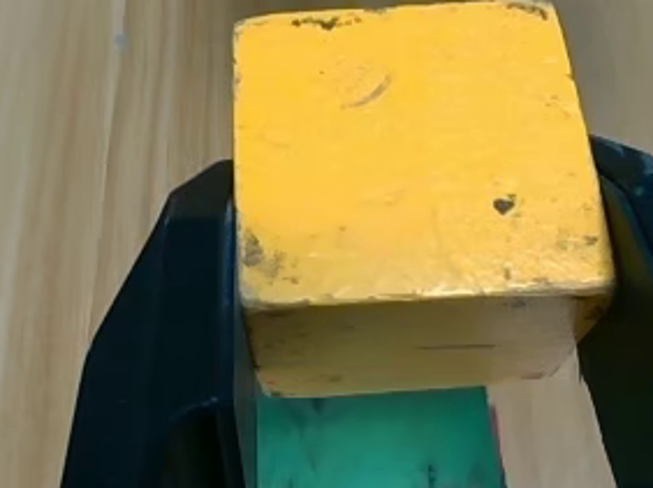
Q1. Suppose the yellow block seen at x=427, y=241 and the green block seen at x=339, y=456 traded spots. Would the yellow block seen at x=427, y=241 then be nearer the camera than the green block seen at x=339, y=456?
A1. no

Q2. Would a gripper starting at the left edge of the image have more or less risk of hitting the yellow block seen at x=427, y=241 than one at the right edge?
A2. less

